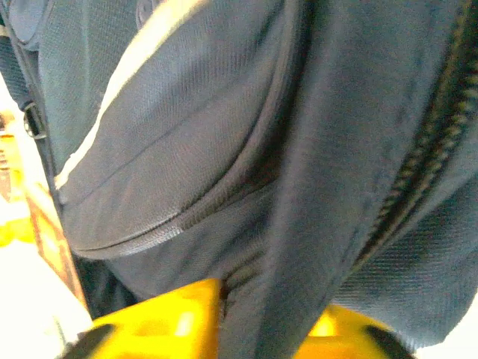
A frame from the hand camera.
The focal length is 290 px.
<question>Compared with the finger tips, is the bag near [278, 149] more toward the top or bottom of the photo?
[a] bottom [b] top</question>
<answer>[b]</answer>
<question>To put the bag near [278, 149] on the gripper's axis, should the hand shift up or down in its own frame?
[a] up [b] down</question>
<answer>[a]</answer>
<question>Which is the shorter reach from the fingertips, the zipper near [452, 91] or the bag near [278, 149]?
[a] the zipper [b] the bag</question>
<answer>[b]</answer>
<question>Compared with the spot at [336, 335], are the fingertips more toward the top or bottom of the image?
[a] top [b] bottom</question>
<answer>[a]</answer>
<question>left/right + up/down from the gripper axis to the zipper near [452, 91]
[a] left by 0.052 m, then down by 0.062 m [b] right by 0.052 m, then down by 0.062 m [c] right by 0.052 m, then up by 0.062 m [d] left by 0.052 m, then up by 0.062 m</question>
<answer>[c]</answer>
